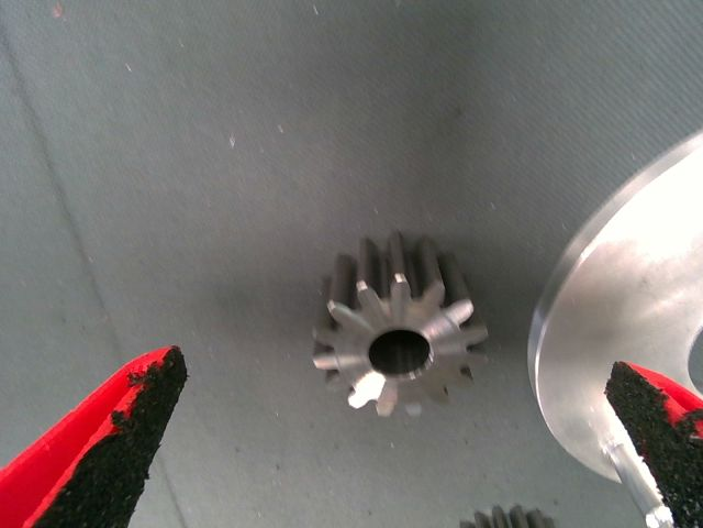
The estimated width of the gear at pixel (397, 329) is 0.042 m.
